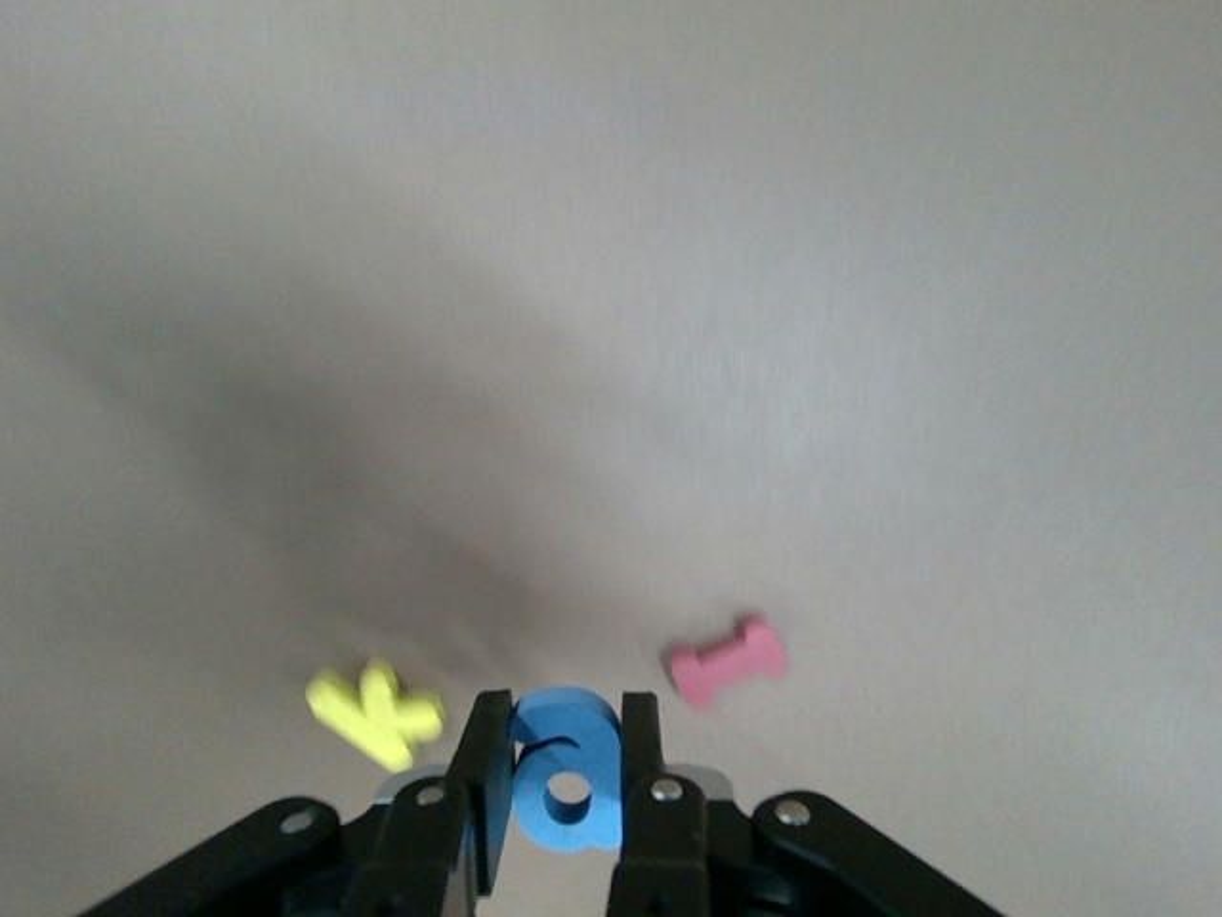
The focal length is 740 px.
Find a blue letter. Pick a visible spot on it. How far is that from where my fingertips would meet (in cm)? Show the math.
Where the fingertips would meet: at (566, 730), depth ≈ 16.4 cm
Blue letter: at (564, 768), depth ≈ 14.4 cm
Ahead = object depth - fingertip depth = 14.4 - 16.4 = -2.0 cm
Right of the fingertips ≈ 0.1 cm
Down from the fingertips ≈ 0.0 cm
Total distance = √(ahead² + right² + down²) = √((-2.0)² + 0.1² + 0.0²) = 2.0 cm
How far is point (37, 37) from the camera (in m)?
0.177
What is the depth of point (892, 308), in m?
0.197
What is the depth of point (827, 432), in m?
0.201
